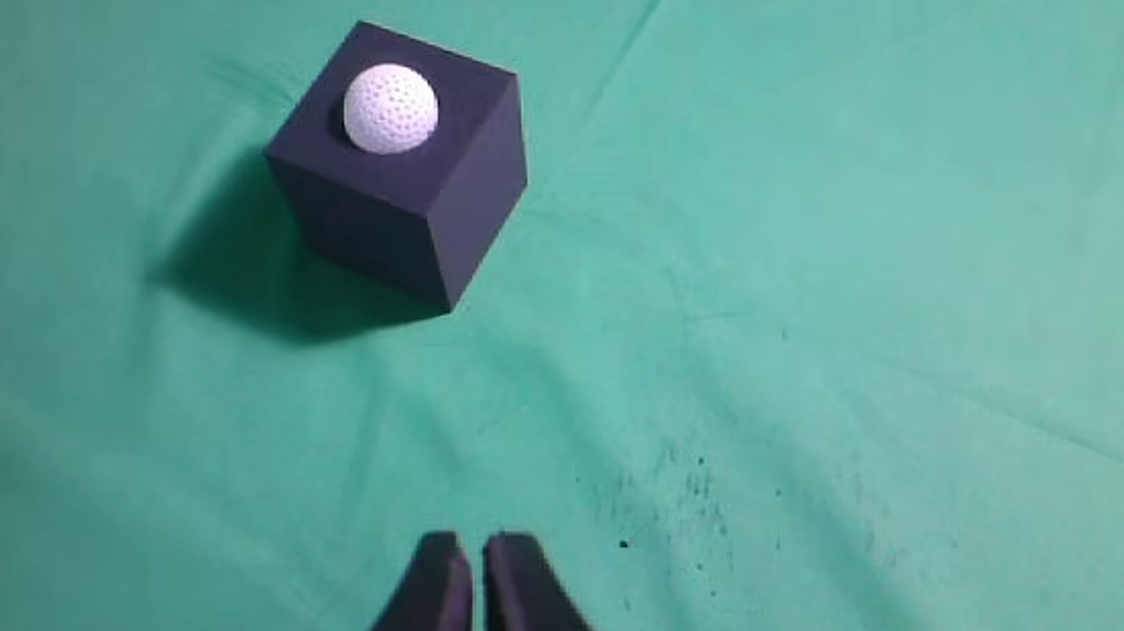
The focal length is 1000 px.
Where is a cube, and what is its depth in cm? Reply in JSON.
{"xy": [402, 190], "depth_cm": 39.9}
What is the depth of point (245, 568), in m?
0.416
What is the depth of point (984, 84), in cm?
49.8
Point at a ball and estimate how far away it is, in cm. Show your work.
Position in the image: (389, 108)
Opposite edges: (345, 108), (436, 108)
Apparent size = 436 − 345 = 91 px
True size ≈ 3.7 cm
Distance = focal length × true size / apparent size = 1000 × 3.7 / 91 = 40.7 cm
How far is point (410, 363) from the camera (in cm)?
45.4
